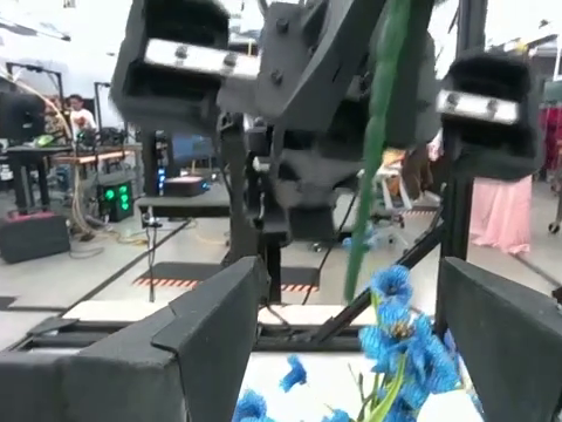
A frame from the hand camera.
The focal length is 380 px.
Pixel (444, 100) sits 0.17 m from the camera.
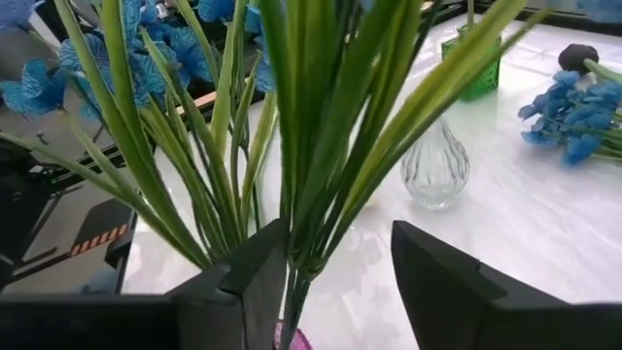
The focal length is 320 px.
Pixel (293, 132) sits 0.10 m from the camera.
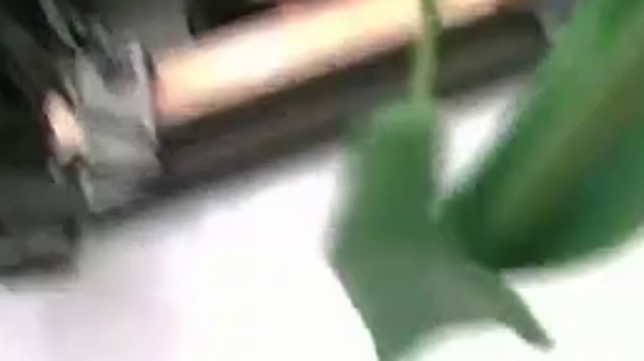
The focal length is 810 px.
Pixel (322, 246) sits 0.43 m from the camera.
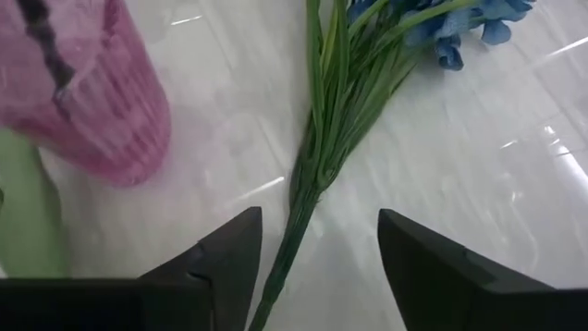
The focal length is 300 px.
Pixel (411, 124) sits 0.16 m from the camera.
